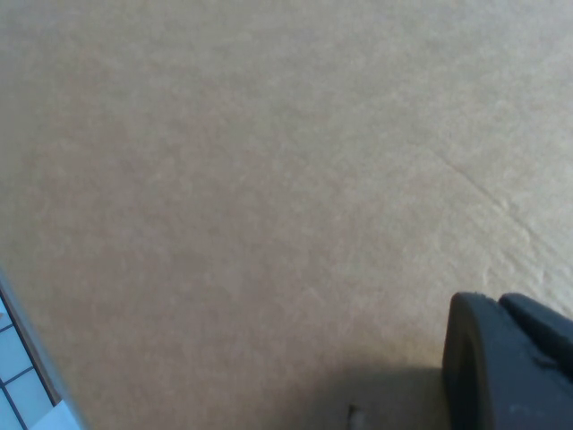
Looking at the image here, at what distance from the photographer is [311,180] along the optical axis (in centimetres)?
15.0

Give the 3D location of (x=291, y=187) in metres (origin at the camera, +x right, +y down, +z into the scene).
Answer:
(0.003, -0.009, 0.148)

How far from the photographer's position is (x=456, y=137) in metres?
0.161

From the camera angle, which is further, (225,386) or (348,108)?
(348,108)

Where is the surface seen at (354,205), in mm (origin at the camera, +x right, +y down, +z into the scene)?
(20, -5, 146)

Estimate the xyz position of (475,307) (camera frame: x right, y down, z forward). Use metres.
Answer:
(0.037, 0.016, 0.105)

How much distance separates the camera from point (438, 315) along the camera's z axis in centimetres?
13.2

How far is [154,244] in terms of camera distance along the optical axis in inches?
5.40

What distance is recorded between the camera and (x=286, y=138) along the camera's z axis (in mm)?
157

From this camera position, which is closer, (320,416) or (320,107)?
(320,416)

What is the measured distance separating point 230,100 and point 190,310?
2.67 inches

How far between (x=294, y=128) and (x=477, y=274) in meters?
0.065

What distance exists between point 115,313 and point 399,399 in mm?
68

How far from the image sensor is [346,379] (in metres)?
0.123

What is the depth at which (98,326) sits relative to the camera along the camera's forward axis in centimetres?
12.5

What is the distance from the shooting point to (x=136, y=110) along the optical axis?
0.525ft

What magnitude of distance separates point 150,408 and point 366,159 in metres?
0.087

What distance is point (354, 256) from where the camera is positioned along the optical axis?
0.138m

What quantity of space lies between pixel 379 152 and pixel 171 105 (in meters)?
0.063

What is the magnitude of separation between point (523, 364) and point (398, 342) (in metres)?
0.044
